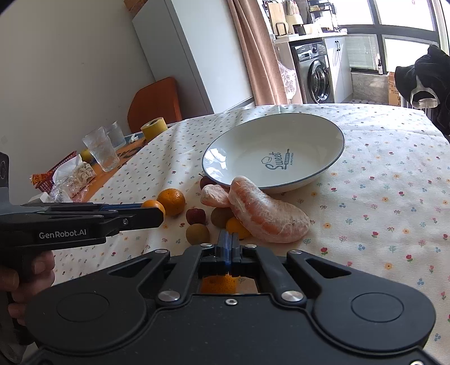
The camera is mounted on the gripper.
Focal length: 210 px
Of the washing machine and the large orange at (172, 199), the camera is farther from the washing machine.
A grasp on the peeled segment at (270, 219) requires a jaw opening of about 42 millimetres.
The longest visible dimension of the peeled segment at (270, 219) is 84 millimetres.
